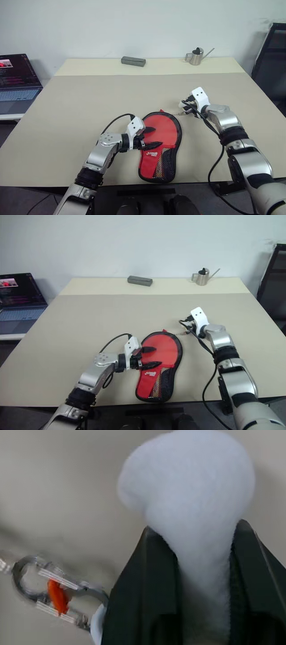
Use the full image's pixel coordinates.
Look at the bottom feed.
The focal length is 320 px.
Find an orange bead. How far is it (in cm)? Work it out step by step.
Position in the image: (57, 590)
Edges: (50, 580), (65, 613)
Apparent span = sqrt((65 - 50)^2 + (613 - 580)^2) = 36 px
True span ≈ 1.3 cm
Depth = focal length * true span / apparent span = 320 * 1.3 / 36 = 11.6 cm
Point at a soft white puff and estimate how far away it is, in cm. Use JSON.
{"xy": [190, 499], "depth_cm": 6.9}
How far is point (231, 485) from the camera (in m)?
0.074
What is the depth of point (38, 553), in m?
0.116
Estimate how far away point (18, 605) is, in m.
0.108
